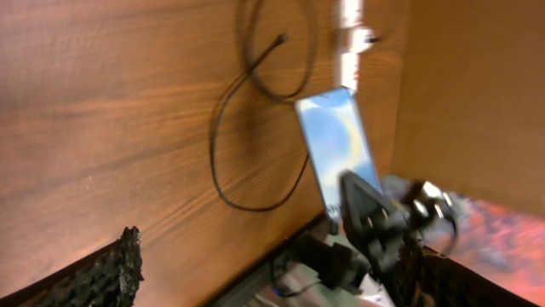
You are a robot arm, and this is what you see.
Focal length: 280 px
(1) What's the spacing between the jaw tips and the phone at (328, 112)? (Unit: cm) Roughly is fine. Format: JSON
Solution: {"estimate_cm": 27}
